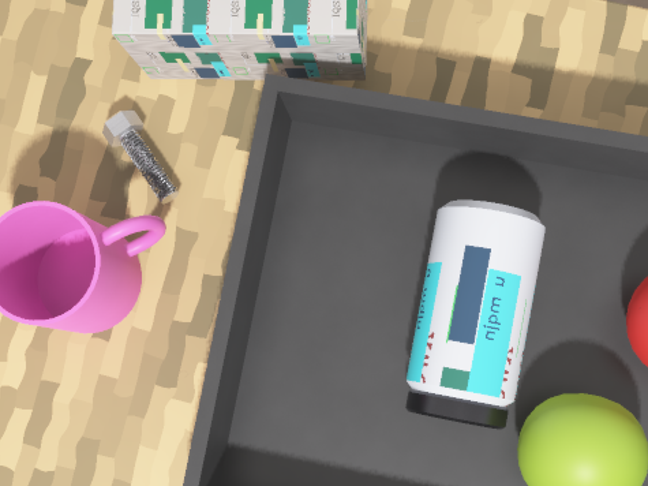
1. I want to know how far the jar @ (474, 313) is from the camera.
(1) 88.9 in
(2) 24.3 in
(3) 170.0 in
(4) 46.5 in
2
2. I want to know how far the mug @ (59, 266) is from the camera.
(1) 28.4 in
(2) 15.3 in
1
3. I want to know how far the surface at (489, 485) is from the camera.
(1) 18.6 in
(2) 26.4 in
2
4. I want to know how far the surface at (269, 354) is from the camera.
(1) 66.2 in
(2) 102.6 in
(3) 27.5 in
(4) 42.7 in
3
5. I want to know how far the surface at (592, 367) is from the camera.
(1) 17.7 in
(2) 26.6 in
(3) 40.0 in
2
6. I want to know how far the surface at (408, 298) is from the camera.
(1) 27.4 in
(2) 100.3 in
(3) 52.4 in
1
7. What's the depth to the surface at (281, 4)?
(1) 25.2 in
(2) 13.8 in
1
